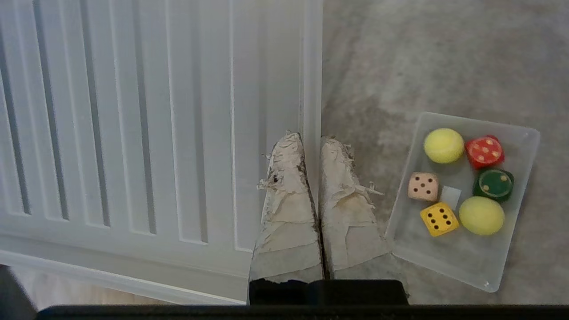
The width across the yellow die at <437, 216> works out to 2.1 in.
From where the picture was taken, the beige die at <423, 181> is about 21.2 in away.
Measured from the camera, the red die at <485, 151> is 20.2 in away.
